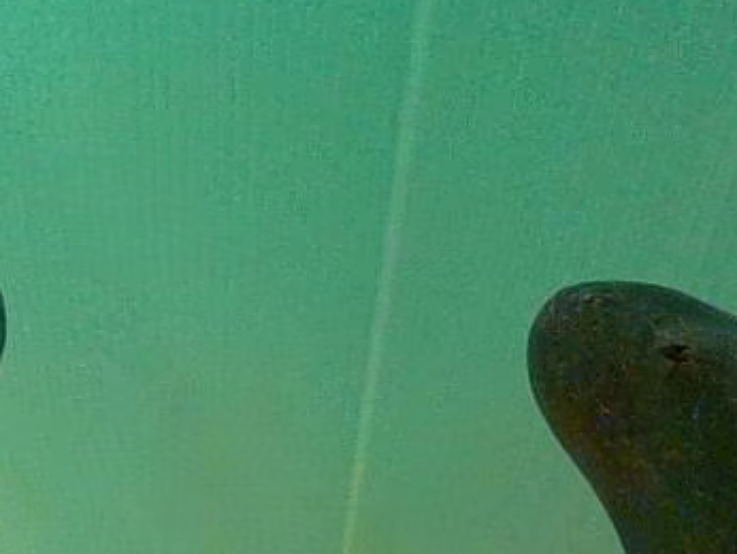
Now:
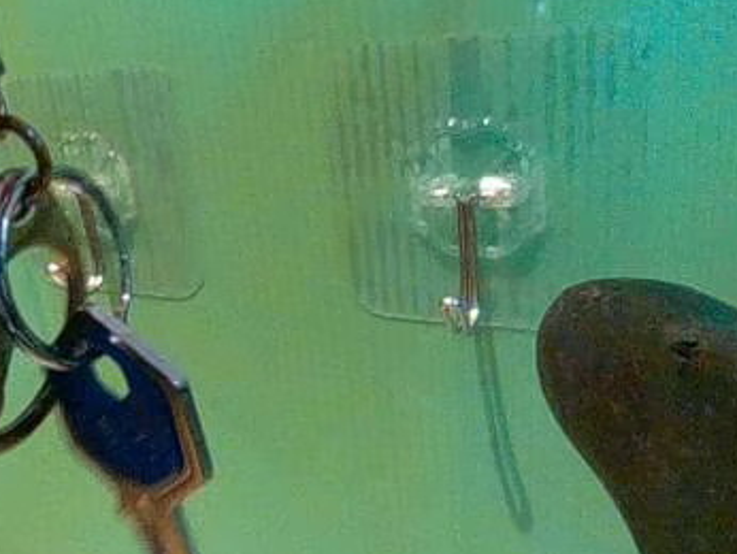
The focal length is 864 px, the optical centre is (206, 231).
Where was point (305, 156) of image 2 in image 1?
out of view
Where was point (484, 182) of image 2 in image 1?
out of view
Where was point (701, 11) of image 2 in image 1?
out of view
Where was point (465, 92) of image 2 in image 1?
out of view
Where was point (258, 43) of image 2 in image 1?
out of view
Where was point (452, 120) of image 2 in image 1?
out of view
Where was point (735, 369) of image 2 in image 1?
on the gripper
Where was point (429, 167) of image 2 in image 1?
out of view
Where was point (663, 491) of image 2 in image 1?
on the gripper
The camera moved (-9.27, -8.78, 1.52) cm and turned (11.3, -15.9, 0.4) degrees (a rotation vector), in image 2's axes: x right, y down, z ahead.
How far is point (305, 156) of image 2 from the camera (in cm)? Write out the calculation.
In image 1: out of view, so can't triangulate
Depth by eye ≈ 16.8 cm
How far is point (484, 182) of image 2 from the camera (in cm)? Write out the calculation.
In image 1: out of view, so can't triangulate
Depth by eye ≈ 15.1 cm
